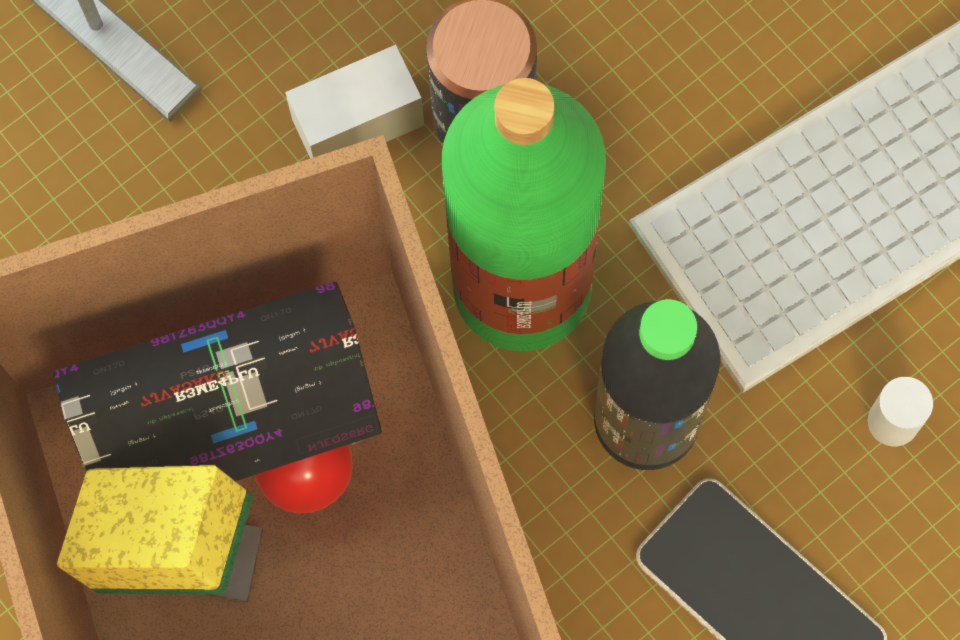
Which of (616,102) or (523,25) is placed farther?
(616,102)

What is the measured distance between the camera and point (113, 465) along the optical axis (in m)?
1.307

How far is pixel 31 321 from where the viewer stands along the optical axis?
131.8cm

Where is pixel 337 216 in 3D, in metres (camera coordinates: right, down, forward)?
(-0.082, -0.059, 1.324)

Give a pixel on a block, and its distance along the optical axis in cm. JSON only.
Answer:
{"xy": [357, 104], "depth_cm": 144.2}

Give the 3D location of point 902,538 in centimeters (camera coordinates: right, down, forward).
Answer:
(25.8, 13.4, 141.1)

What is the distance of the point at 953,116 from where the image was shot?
146.8 centimetres

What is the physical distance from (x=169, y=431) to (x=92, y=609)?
163 millimetres

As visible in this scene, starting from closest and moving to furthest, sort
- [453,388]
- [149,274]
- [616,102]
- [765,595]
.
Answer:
[453,388] → [149,274] → [765,595] → [616,102]

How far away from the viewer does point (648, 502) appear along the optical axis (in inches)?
55.89

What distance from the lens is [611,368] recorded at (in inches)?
50.55

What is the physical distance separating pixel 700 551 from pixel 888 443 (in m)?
0.136

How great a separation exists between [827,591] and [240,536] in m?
0.367

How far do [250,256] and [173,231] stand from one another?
8.9 centimetres

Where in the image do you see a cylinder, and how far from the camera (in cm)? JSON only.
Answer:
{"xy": [900, 411], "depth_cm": 138.3}

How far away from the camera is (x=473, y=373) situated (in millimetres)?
1444

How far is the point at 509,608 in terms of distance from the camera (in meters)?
1.397

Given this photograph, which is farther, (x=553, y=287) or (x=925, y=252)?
(x=925, y=252)

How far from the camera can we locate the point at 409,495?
4.659ft
